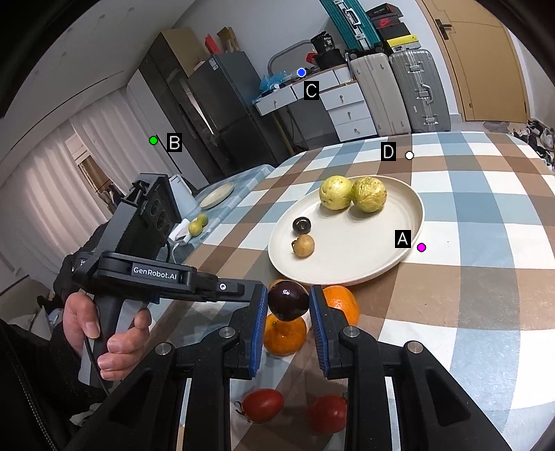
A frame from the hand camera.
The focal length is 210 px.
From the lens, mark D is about 34 centimeters away.
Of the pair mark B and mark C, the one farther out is mark B.
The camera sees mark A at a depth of 19 centimeters.
